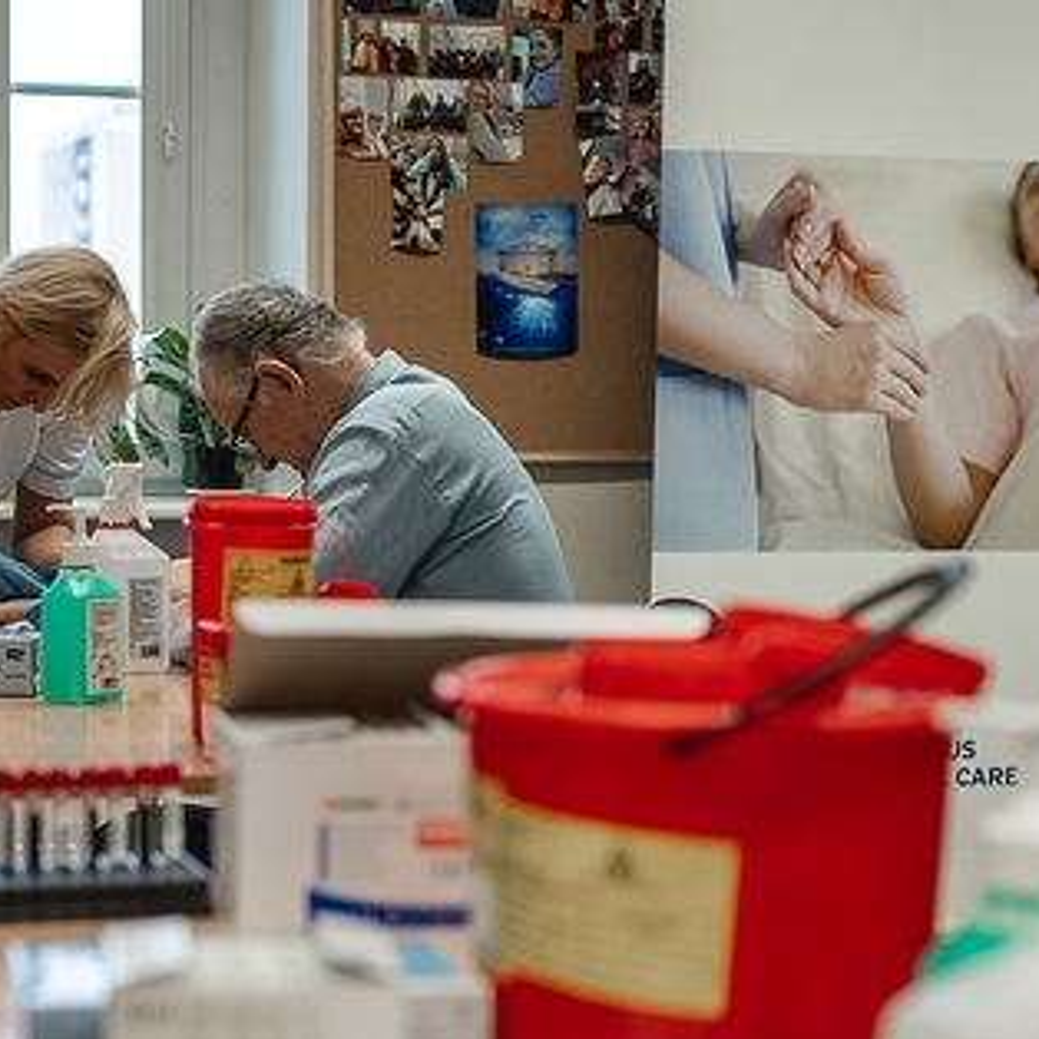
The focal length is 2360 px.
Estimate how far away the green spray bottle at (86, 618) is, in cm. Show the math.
Endpoints: (73, 510), (72, 705)
Physical size ≈ 20.8 cm
Size in pixels = √((73 − 72)² + (705 − 510)²) = 195 px
Depth = focal length × physical size ÷ size in pixels = 2360 × 20.8 ÷ 195 = 251.7 cm
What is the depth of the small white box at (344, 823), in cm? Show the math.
Endpoints: (213, 829), (469, 829)
Physical size ≈ 13.0 cm
Size in pixels = 469 − 213 = 256 px
Depth = focal length × physical size ÷ size in pixels = 2360 × 13.0 ÷ 256 = 119.8 cm
